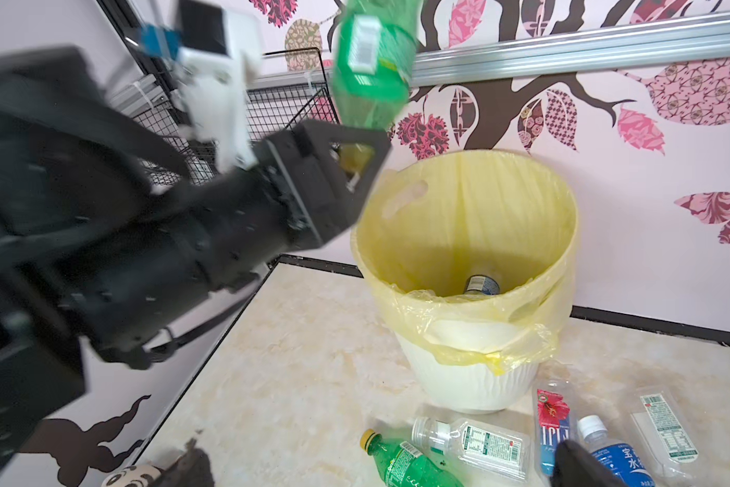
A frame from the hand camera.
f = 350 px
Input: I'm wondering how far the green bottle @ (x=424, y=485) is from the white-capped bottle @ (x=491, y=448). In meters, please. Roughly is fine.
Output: 0.10 meters
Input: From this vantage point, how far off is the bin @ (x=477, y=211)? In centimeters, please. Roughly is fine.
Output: 56 centimeters
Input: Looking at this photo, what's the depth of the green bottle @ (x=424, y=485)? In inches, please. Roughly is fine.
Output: 18 inches
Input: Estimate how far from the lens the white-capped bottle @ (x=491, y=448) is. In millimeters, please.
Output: 466 millimeters
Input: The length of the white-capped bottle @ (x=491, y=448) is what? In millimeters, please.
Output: 159 millimeters
